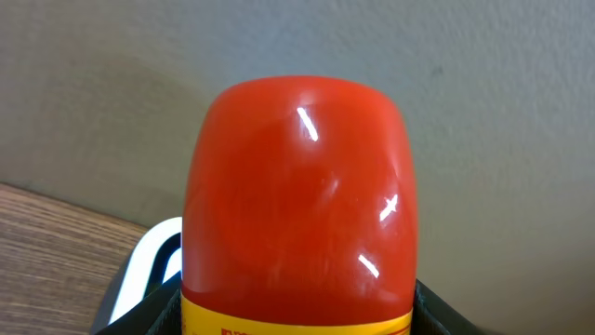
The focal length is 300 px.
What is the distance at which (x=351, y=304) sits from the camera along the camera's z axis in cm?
6.0

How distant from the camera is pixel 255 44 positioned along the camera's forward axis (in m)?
0.141

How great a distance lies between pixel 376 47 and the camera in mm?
148

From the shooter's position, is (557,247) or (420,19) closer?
(420,19)

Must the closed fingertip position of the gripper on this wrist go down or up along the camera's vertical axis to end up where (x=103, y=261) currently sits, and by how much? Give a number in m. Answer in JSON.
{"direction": "down", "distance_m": 0.026}

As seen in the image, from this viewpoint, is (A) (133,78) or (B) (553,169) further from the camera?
(B) (553,169)

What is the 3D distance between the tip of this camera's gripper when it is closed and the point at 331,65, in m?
0.105

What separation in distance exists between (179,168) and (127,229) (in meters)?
0.068

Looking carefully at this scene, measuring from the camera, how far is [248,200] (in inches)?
2.53

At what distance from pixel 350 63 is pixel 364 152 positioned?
3.90 inches

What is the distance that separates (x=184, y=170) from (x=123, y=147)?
0.122ft

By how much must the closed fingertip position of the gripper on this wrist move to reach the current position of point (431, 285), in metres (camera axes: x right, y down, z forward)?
(0.157, 0.101, 0.248)

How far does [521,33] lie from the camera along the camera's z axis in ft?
0.491

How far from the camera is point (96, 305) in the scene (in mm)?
175

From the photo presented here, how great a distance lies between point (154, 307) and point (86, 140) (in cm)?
14.3

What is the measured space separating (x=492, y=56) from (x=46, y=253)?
0.272 m

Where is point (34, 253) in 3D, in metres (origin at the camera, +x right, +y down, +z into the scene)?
(-0.149, 0.050, 0.171)

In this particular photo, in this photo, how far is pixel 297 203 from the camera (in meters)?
0.063

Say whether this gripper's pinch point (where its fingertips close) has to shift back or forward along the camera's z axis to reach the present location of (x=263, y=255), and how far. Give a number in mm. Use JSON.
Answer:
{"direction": "back", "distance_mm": 33}

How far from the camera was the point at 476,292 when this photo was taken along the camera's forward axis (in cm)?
36.5

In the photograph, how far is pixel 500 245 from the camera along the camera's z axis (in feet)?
0.963

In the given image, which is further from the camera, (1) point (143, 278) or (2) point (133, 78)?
(2) point (133, 78)

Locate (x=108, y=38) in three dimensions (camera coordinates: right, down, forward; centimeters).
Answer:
(-8.4, -5.7, 13.4)

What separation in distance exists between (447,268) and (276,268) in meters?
0.317

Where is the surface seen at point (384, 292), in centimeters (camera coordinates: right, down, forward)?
(1.9, 2.6, 6.3)

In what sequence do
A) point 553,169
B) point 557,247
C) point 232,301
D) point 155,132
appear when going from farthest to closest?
point 557,247, point 553,169, point 155,132, point 232,301

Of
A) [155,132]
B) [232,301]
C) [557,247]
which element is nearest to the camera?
[232,301]
